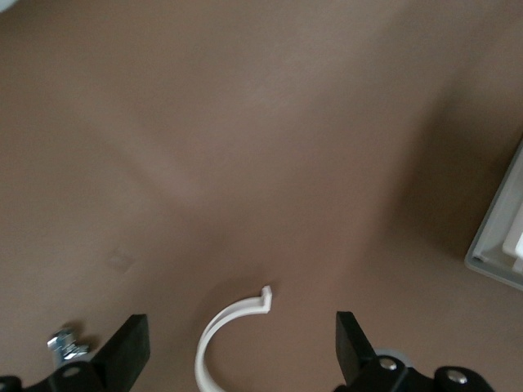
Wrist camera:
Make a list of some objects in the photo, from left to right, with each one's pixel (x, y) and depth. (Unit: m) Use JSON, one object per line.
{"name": "shiny metal part", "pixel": [62, 345], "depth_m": 0.389}
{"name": "white curved plastic hook", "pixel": [261, 305], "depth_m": 0.420}
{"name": "gray plastic tray", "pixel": [485, 256], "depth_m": 0.450}

